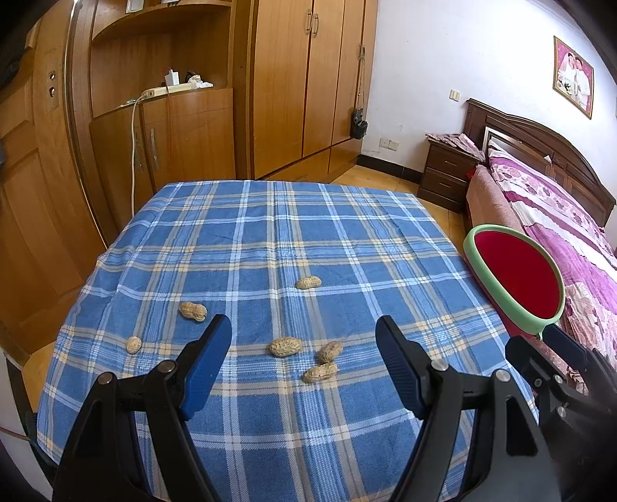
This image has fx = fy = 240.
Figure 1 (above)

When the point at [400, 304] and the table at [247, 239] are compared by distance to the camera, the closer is the point at [400, 304].
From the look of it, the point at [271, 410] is 6.2 in from the camera.
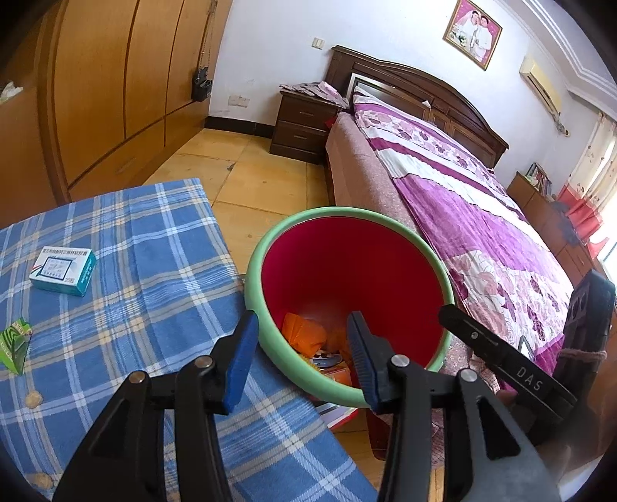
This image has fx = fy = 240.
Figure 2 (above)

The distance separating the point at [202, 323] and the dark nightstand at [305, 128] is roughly 66.0 in.
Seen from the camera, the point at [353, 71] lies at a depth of 57.1 in.
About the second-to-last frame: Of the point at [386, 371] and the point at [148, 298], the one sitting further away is the point at [148, 298].
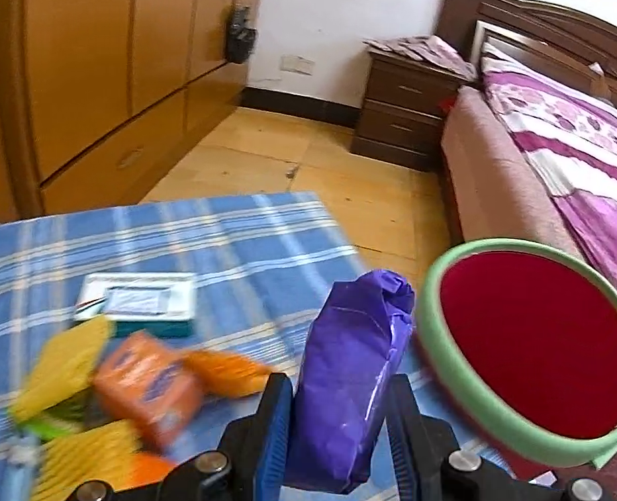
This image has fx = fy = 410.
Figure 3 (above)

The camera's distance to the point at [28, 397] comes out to 7.1 in.
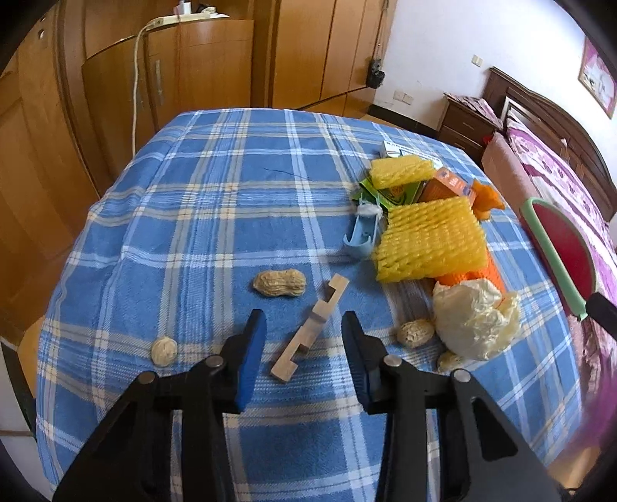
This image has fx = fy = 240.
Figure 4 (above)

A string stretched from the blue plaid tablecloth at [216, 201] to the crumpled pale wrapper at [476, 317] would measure 8.3 in.
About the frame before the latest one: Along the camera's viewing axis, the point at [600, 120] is 60.0 in out.
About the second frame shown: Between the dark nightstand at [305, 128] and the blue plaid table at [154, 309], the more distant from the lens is the dark nightstand.
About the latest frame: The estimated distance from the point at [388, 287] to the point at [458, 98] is 78.2 in.
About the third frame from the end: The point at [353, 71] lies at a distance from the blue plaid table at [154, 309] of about 80.6 in.
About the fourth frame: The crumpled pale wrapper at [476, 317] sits 4.1 in from the camera.
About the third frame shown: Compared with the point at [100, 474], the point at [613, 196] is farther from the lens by 28.3 in.
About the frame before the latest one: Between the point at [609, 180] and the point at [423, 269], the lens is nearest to the point at [609, 180].
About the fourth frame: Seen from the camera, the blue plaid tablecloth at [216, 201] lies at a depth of 7.6 in.
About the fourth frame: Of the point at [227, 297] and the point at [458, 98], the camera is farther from the point at [458, 98].
